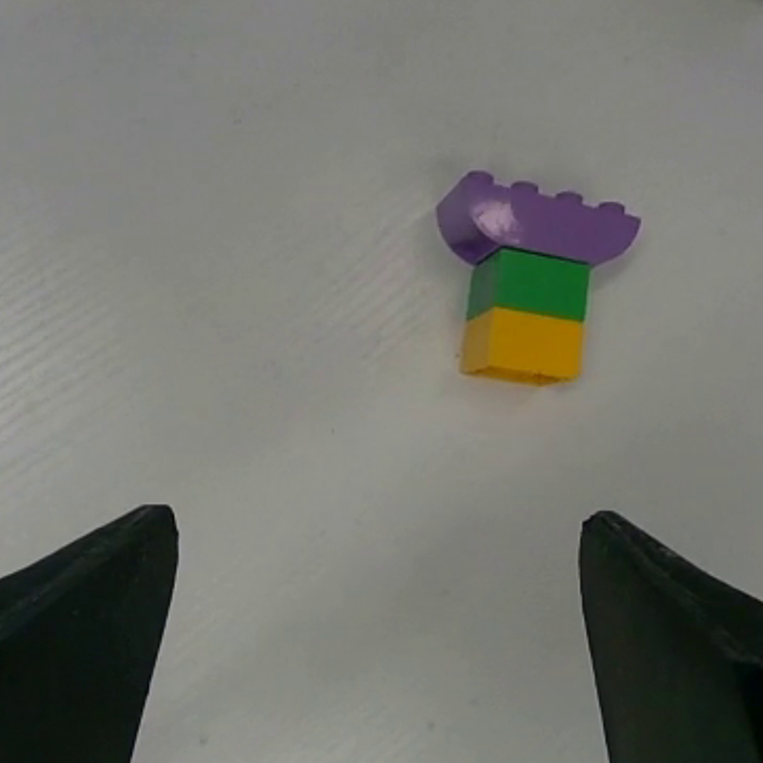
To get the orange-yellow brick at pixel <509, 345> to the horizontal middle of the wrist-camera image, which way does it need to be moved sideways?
left
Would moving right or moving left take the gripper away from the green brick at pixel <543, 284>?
left
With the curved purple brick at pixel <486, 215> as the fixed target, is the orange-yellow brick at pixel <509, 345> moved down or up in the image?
up
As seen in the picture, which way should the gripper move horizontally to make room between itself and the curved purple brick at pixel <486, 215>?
left
